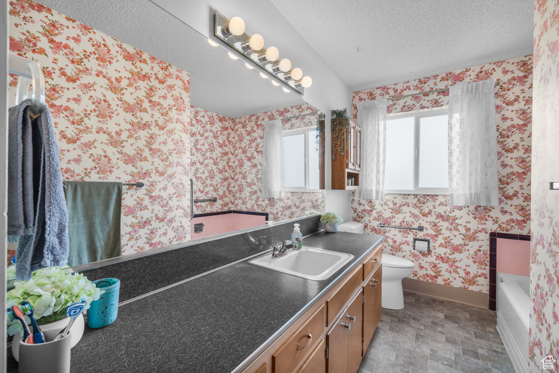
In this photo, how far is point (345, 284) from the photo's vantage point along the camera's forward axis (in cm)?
125

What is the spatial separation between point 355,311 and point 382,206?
1.78 metres

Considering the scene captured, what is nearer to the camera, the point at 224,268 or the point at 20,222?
the point at 20,222

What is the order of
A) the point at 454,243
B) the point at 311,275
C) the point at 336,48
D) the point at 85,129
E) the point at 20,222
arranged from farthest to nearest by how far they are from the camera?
the point at 454,243 → the point at 336,48 → the point at 311,275 → the point at 85,129 → the point at 20,222

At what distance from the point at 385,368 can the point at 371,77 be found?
8.77 ft

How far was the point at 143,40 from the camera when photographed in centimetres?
89

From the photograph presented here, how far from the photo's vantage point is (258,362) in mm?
674

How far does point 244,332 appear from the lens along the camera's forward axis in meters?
0.73

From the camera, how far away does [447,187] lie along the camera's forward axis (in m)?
2.62

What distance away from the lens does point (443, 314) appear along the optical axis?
232 centimetres

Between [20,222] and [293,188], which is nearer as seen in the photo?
[20,222]

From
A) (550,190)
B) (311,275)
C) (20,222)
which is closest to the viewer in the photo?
(20,222)

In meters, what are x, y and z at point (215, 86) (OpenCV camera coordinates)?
(-0.32, -0.49, 1.20)

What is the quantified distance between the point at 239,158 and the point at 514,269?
109 inches

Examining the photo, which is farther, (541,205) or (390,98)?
(390,98)

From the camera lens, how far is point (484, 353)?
70.2 inches

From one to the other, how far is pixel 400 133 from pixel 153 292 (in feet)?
9.58

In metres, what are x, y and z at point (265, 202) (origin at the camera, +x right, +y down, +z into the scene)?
(-0.09, 0.11, 1.57)

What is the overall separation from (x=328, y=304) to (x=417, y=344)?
1.38m

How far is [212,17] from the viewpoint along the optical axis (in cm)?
123

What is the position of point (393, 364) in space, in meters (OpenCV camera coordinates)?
(0.78, 1.23, 1.67)

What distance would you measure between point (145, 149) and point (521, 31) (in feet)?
9.22

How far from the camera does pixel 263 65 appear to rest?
5.09 ft
